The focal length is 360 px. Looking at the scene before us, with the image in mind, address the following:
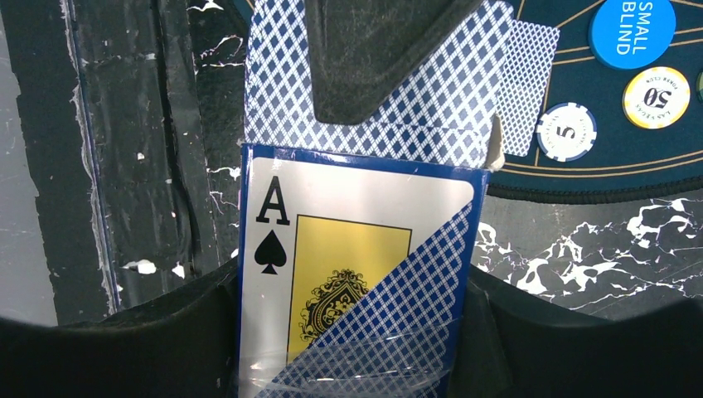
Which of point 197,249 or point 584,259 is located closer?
point 584,259

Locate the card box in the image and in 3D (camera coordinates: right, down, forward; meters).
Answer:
(348, 240), at (-0.001, 0.010, 0.095)

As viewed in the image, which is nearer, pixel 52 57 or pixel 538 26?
pixel 538 26

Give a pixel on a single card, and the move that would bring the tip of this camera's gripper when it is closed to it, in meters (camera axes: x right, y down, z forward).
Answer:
(530, 83), offset (0.124, -0.101, 0.095)

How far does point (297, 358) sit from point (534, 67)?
241 millimetres

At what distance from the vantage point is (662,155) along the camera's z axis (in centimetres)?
24.3

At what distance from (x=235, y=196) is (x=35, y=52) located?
0.631 feet

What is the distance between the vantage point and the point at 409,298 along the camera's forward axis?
96 mm

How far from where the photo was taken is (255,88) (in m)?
0.093

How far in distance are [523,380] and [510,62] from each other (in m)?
0.234

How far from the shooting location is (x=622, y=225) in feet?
0.838

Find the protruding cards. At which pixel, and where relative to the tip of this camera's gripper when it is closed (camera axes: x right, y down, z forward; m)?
(273,83), offset (-0.018, -0.050, -0.057)

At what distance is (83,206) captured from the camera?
11.41 inches

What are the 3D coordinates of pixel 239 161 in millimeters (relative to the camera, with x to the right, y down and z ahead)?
(-86, -32, 275)

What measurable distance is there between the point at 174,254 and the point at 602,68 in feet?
1.131

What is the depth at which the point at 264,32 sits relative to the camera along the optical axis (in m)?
0.091

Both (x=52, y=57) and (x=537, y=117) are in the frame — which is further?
(x=52, y=57)

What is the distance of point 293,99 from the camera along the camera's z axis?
3.61 inches

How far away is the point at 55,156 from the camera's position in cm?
28.7

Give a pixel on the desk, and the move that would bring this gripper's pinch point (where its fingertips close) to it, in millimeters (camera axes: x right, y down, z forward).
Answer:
(580,249), offset (169, 15, 111)

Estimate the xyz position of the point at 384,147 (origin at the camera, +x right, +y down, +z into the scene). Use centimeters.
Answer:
(0.8, -1.4, 9.0)

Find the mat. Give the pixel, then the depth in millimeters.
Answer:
(580, 162), 249 millimeters
